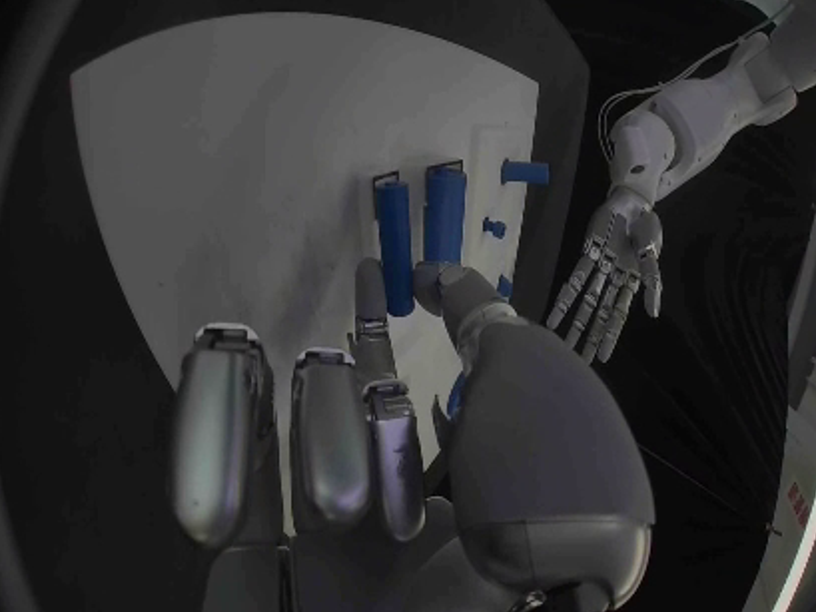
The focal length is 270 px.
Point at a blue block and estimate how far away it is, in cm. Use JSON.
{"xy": [447, 208], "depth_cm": 15.3}
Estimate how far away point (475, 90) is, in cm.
17.5
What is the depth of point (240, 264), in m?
0.095
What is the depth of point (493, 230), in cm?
24.0
